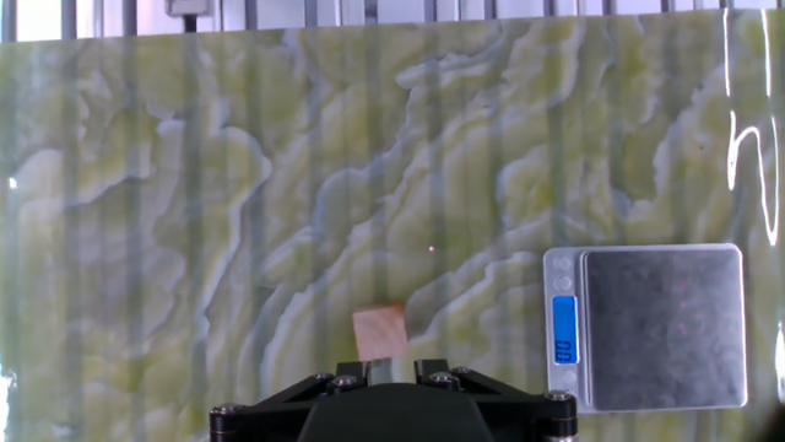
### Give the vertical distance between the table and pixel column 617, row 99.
Approx. 0.0 centimeters

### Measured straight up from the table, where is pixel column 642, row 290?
Approx. 1.5 centimeters

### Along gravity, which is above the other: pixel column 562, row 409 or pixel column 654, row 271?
Pixel column 562, row 409

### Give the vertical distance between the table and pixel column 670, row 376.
Approx. 1.5 centimeters

